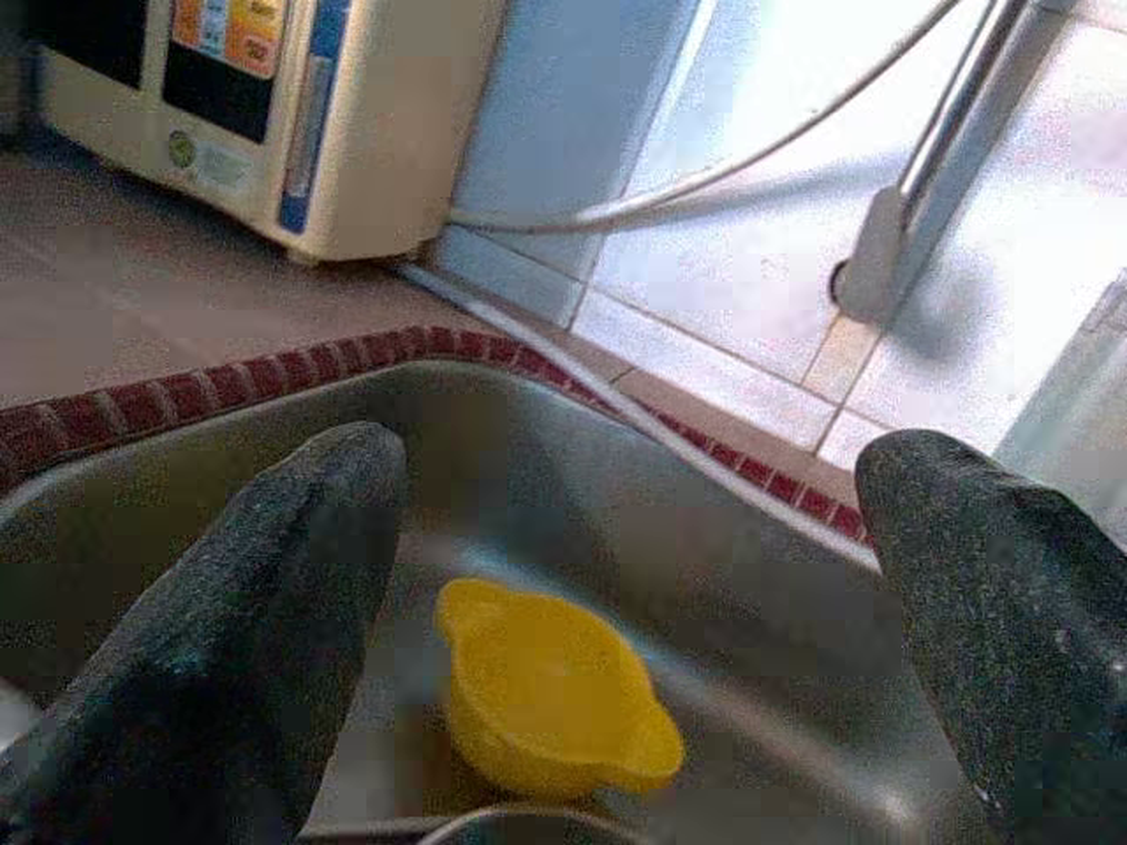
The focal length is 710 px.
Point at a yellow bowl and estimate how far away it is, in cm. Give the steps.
Pixel: (548, 696)
Endpoints: (442, 695), (651, 682)
Size in the image = sqrt((651 - 442)**2 + (695 - 682)**2) = 209 px
Actual size ~ 10.4 cm
Distance from the camera = focal length * actual size / size in the image = 710 * 10.4 / 209 = 35.3 cm
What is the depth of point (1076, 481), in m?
0.353
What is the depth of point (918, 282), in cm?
41.5
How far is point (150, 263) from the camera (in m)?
0.347
